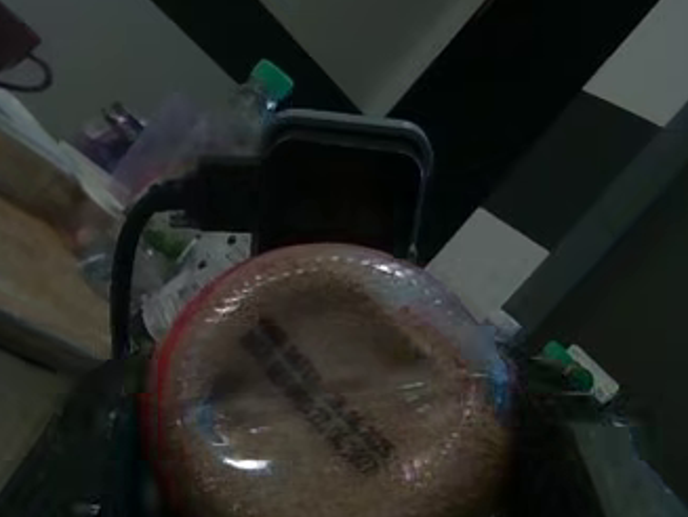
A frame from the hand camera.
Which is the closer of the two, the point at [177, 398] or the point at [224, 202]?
the point at [177, 398]
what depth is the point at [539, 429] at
8.8 cm
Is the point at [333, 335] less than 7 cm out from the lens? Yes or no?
no
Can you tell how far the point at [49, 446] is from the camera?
7.8 cm
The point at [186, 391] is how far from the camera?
9.0 cm
